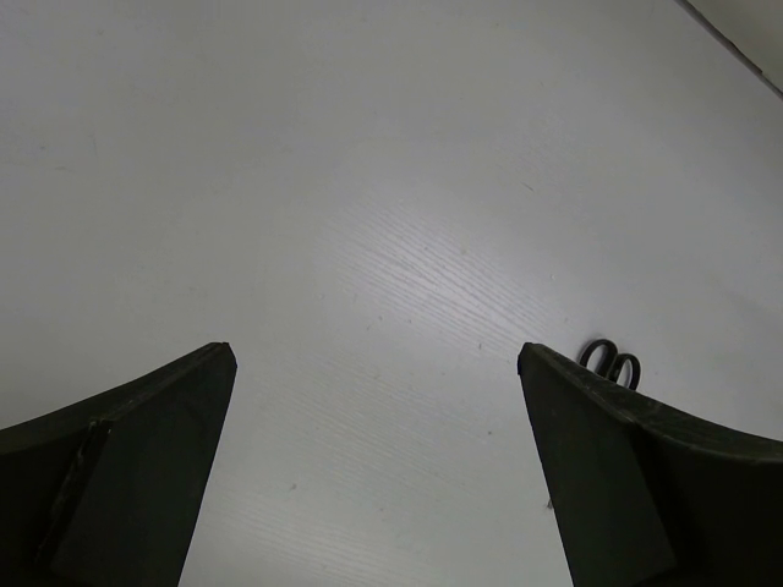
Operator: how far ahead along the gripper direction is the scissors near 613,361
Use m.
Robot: 0.148 m
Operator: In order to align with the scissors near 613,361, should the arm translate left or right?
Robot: right
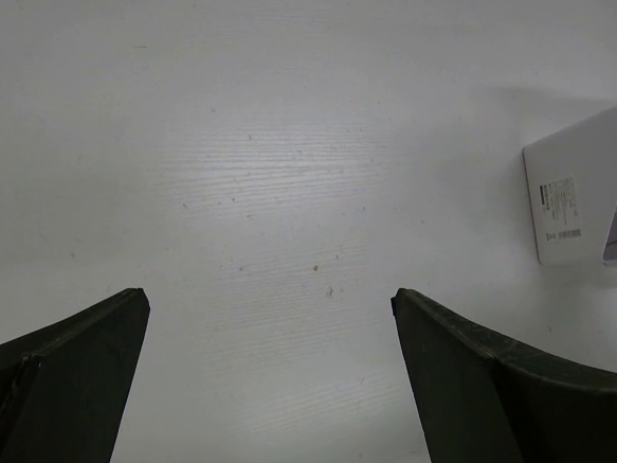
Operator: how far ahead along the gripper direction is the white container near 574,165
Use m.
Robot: 0.250 m
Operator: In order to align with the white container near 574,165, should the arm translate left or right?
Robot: right
